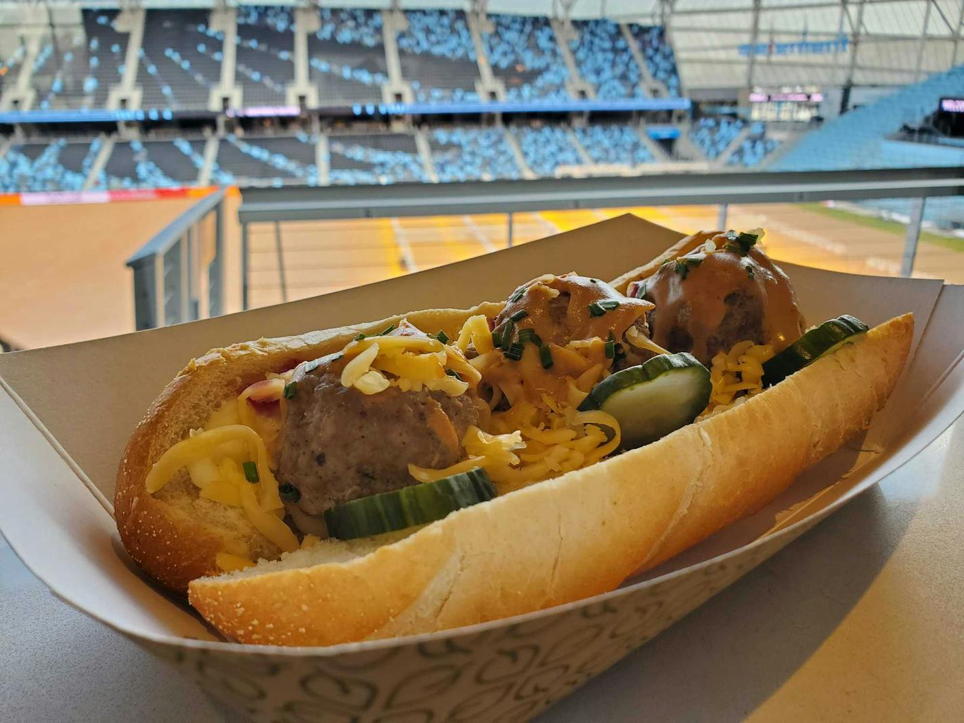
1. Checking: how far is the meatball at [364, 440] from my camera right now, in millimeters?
213mm
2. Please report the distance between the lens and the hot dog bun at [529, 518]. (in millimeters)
206mm
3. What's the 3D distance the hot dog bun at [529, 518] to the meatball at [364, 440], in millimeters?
38mm
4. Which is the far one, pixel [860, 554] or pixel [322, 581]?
Pixel [860, 554]
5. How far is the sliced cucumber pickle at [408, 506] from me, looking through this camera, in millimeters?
207mm
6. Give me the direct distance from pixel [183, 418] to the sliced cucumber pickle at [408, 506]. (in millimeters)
59mm
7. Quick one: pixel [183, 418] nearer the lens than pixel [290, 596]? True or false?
False
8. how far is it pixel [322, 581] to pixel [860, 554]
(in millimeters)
115mm
